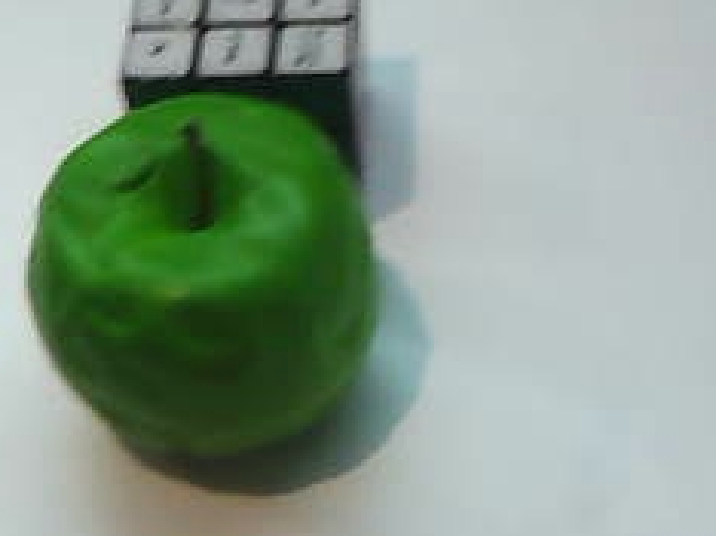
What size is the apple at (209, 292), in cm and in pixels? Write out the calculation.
Actual size ≈ 7.9 cm
Endpoints: (147, 106), (260, 446)
Size in pixels = sqrt((260 - 147)^2 + (446 - 106)^2) = 358 px
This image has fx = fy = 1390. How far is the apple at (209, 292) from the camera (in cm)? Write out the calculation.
Depth = focal length * actual size / size in pixels = 1390 * 7.9 / 358 = 30.7 cm
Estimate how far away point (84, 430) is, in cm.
34.4
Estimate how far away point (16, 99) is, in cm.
42.7
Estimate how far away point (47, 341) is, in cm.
30.5
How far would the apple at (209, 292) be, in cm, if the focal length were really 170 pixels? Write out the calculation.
Depth = focal length * actual size / size in pixels = 170 * 7.9 / 358 = 3.8 cm
